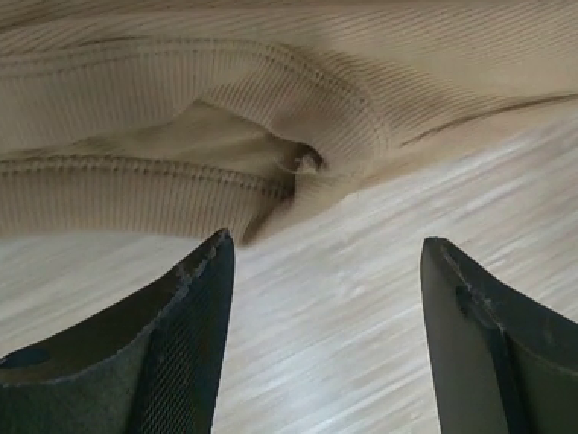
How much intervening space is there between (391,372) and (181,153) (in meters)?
0.130

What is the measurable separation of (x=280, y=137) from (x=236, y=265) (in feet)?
0.150

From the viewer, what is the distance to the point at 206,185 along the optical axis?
0.183 meters

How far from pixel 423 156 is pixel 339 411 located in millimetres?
112

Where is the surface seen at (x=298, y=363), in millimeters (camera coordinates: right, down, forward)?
(4, 54, 228)

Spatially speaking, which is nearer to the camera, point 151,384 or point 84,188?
point 151,384

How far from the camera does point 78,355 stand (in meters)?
0.079

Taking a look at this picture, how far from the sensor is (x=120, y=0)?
0.152 m

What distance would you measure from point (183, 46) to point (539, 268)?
17.4cm

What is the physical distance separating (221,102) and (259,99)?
11 millimetres

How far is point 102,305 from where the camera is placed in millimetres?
191

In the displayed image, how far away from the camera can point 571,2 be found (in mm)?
192

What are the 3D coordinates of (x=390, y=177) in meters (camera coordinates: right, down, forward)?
(0.035, -0.014, 0.202)

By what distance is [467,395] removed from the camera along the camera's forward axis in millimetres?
99

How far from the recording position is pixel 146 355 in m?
0.081

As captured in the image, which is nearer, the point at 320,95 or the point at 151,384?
the point at 151,384

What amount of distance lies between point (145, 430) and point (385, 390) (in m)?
0.184

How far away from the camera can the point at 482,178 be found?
21.6 centimetres

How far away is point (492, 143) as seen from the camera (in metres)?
0.210

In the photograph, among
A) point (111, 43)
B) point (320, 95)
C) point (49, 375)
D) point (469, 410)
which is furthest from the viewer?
point (320, 95)

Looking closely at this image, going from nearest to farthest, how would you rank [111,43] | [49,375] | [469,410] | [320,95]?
[49,375]
[469,410]
[111,43]
[320,95]

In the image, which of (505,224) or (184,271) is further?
(505,224)

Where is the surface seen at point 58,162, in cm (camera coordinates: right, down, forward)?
(-6.2, -1.5, 16.6)
